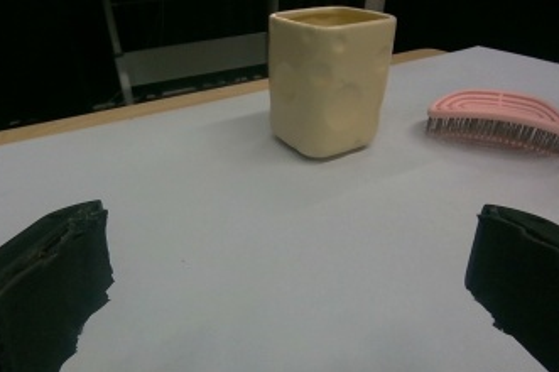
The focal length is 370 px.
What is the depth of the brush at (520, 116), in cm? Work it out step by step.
True size ≈ 4.9 cm
Edge pixels: (516, 147), (524, 96)
Size in pixels = √((524 − 516)² + (147 − 96)²) = 52 px
Depth = focal length × true size / size in pixels = 370 × 4.9 / 52 = 34.9 cm
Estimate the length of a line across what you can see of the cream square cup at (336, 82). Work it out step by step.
True size ≈ 9.6 cm
Edge pixels: (271, 82), (385, 82)
Size in pixels = 385 − 271 = 114 px
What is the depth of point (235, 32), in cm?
180.7
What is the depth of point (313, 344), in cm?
18.3
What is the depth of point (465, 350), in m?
0.177
